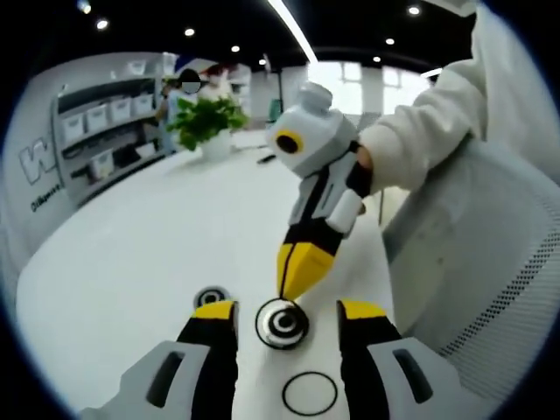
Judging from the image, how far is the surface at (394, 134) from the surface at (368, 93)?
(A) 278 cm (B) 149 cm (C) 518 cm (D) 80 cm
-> (C) 518 cm
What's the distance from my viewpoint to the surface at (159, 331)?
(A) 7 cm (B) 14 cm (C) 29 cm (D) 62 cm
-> (B) 14 cm
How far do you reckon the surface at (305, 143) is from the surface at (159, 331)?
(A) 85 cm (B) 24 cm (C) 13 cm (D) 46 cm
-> (B) 24 cm
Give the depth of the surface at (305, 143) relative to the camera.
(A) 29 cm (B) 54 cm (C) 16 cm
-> (C) 16 cm
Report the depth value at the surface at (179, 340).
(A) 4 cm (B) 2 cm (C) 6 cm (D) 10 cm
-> (C) 6 cm
